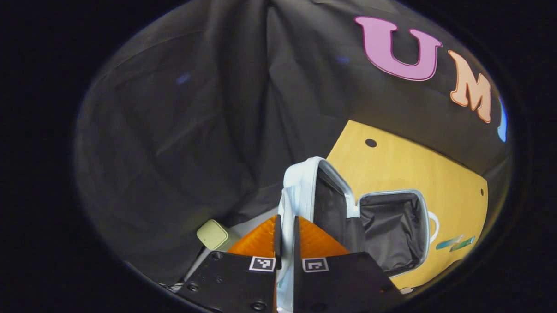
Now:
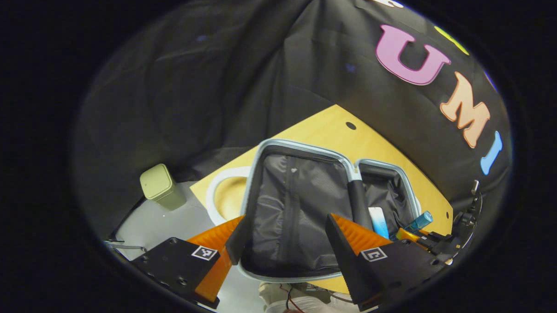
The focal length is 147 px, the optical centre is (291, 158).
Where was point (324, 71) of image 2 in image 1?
[324, 92]
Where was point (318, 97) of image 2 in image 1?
[329, 118]
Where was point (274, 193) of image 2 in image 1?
hidden
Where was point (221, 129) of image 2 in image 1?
[253, 176]
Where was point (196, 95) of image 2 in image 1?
[216, 163]
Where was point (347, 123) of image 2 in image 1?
[367, 141]
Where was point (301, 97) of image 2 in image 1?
[313, 122]
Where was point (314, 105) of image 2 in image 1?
[328, 126]
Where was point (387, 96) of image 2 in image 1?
[397, 100]
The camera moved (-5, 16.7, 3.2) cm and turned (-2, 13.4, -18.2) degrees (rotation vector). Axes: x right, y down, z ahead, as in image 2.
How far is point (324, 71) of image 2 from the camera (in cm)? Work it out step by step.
Same point in image 1: (324, 92)
Lens distortion: too large to triangulate
Estimated depth: about 63.2 cm
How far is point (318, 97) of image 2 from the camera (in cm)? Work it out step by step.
Same point in image 1: (329, 118)
Lens distortion: too large to triangulate
Estimated depth: about 77.1 cm
